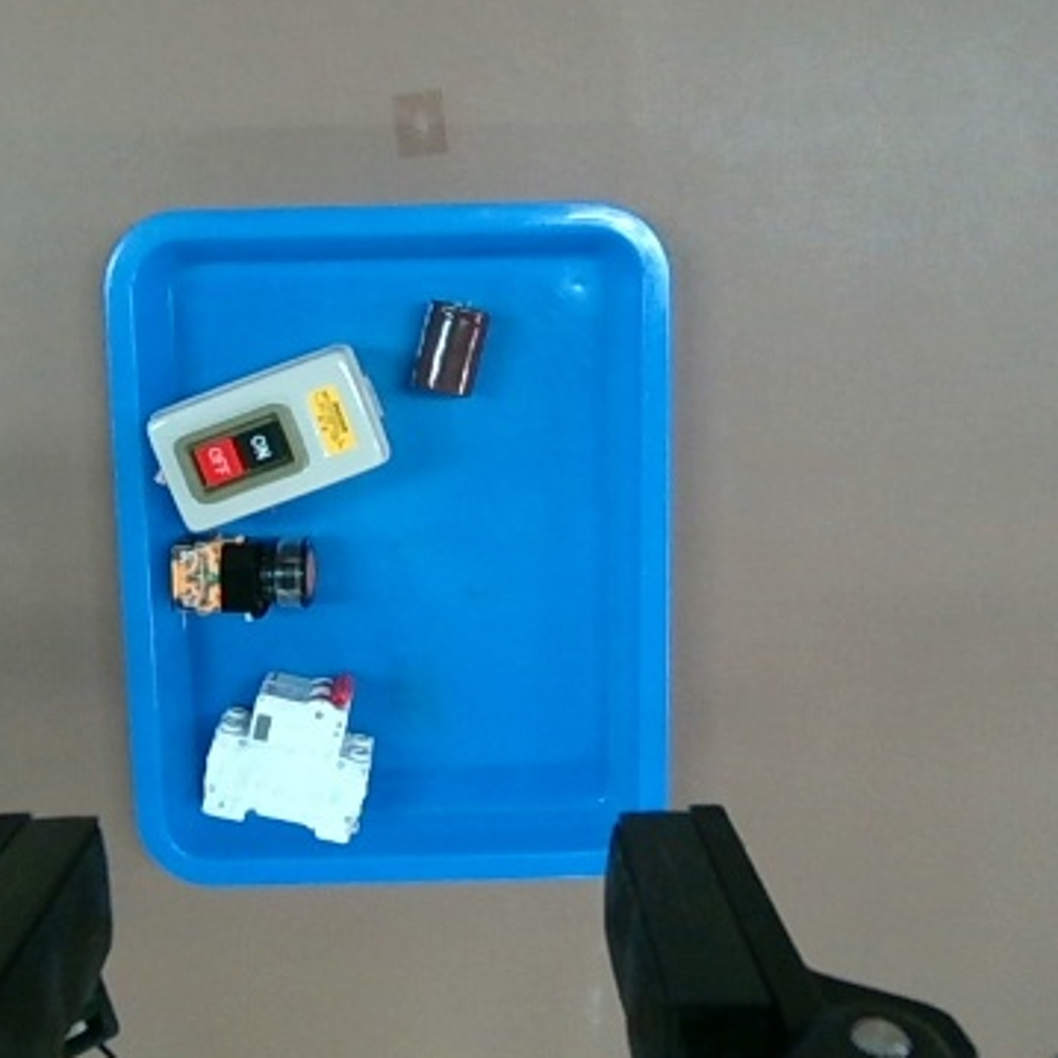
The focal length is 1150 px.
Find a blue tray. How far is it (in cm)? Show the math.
Location: (490, 605)
Edge pixels: (384, 209), (395, 878)
Size in the image = √((395 - 384)² + (878 - 209)²) = 669 px
Real size ≈ 32.7 cm
Depth = focal length · real size / size in the image = 1150 · 32.7 / 669 = 56.2 cm
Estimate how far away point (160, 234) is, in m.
0.52
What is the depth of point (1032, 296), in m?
0.56
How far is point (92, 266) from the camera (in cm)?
55.4
